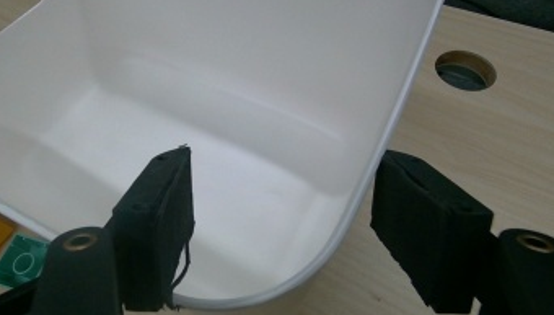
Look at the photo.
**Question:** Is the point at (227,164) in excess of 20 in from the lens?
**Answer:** No.

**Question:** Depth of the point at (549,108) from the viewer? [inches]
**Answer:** The distance between the lens and the point at (549,108) is 11.7 in.

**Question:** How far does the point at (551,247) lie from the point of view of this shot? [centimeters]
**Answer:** Looking through the camera, the point at (551,247) is about 6.8 cm away.

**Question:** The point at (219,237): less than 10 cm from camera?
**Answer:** No.

